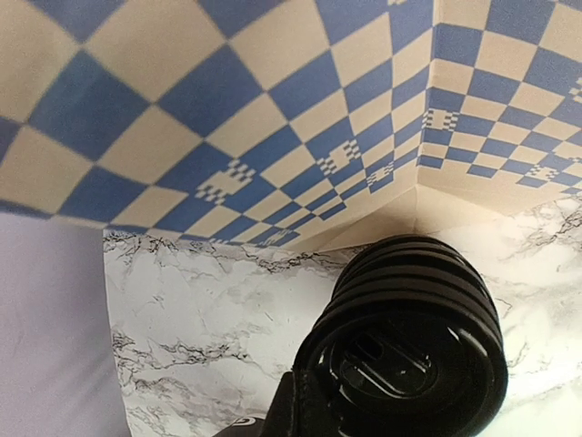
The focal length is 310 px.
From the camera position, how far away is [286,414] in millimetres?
67

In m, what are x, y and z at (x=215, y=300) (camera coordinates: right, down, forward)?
(-0.072, 0.067, 0.260)

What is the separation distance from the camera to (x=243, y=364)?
0.813 feet

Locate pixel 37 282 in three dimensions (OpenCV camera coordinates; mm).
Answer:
(-295, 66, 260)

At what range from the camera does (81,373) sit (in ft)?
0.944

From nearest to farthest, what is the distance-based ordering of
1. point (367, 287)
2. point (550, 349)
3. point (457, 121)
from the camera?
point (457, 121) → point (367, 287) → point (550, 349)

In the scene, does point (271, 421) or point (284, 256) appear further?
point (284, 256)

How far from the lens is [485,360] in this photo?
0.093m

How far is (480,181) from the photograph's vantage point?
0.124m

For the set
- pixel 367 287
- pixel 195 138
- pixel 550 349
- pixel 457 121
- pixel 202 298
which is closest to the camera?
pixel 195 138

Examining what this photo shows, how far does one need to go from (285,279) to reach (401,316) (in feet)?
0.485

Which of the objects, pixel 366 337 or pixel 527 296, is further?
pixel 527 296

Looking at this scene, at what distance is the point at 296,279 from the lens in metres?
0.241

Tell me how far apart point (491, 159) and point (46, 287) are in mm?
413

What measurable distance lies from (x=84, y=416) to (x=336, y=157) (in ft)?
1.343

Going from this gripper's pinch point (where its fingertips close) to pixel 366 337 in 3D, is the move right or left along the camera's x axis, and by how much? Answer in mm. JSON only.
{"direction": "right", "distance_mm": 30}

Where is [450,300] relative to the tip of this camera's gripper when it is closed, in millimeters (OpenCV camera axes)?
(55, -26, 7)

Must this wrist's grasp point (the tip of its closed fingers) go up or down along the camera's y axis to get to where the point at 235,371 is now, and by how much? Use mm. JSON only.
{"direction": "down", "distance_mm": 78}

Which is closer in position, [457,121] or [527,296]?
[457,121]

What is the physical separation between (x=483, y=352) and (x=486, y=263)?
0.430 feet

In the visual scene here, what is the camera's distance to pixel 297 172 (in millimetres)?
75

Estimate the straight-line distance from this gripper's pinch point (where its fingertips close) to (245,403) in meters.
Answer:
0.193

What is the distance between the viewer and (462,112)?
0.243 ft

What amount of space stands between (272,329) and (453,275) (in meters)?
0.160

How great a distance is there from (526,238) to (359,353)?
166 mm

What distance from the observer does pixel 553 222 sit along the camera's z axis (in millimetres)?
184

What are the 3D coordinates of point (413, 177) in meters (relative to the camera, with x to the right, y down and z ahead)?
(0.056, -0.023, 0.140)
